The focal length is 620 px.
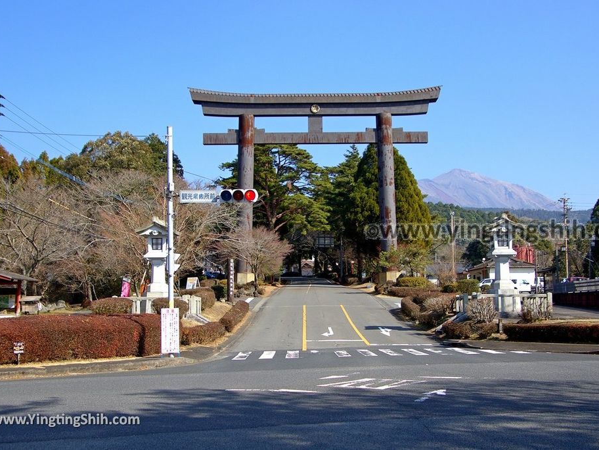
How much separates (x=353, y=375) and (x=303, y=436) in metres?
7.30

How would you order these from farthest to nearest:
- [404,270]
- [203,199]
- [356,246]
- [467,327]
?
[356,246] → [404,270] → [467,327] → [203,199]

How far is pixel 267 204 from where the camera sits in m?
68.7

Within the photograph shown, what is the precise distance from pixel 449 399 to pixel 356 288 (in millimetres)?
52043

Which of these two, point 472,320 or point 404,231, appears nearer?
point 472,320

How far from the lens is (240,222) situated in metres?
50.6

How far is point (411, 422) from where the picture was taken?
321 inches

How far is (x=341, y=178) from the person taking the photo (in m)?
75.8

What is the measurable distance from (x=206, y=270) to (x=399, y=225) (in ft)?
75.3

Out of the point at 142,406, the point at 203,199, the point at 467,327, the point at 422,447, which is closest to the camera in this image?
the point at 422,447

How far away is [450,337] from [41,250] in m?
27.4

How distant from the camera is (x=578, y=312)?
3726 centimetres

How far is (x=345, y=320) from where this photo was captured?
36656 millimetres

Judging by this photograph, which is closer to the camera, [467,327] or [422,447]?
[422,447]

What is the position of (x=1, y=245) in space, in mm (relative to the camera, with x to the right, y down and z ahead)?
(-20646, 1388, 43329)

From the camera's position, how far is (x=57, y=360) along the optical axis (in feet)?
63.0

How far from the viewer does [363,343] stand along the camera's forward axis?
2807 cm

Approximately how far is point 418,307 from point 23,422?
30.9 m

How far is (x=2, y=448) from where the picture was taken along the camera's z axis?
7.35 m

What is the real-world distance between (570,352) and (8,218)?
35896 millimetres

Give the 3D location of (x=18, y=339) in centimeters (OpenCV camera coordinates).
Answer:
(-829, 336, 1845)

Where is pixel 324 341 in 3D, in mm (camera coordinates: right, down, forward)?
(1155, 5429, 29082)

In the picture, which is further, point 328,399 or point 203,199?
point 203,199
